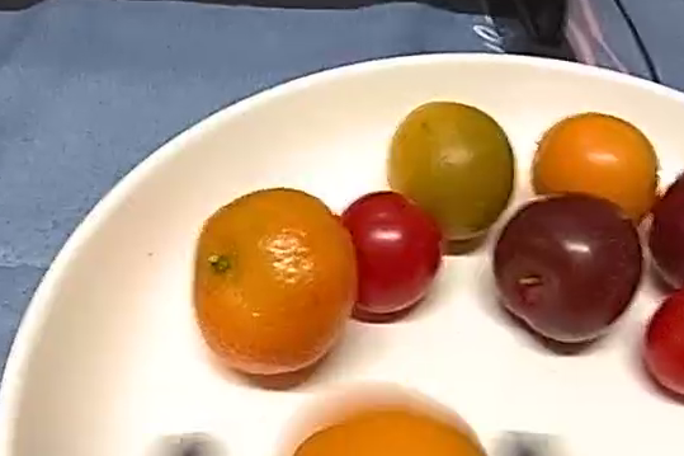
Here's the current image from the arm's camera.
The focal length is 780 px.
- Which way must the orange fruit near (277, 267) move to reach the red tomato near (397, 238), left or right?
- Right.
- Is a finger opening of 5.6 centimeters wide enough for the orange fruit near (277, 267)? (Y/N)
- Y.
